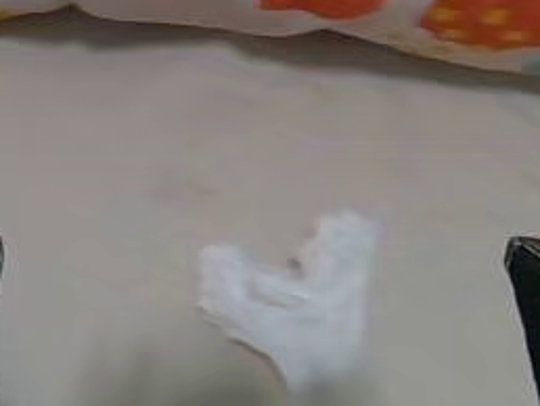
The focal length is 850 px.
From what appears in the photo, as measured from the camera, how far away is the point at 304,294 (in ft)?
1.188

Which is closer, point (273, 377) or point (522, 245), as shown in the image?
point (522, 245)

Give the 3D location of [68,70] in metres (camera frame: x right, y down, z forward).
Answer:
(-0.100, -0.065, 0.408)

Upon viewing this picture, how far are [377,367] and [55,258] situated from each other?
0.144 m

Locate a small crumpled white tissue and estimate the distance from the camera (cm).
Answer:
(289,291), 36.2 cm

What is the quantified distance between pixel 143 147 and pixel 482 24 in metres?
0.159

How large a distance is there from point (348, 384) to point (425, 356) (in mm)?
35

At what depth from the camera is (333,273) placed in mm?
369

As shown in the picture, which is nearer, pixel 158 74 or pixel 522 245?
pixel 522 245

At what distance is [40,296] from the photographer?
35.8cm

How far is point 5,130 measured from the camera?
39.1 cm

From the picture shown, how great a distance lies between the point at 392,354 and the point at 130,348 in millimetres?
108

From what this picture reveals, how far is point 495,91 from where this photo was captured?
1.417ft

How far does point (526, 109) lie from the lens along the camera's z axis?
42.9cm

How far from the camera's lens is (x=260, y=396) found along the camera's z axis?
1.146 ft

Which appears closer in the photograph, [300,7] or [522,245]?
[522,245]

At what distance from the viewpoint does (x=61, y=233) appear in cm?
37.1

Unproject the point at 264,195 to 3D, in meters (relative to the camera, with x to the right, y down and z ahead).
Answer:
(-0.003, -0.003, 0.389)
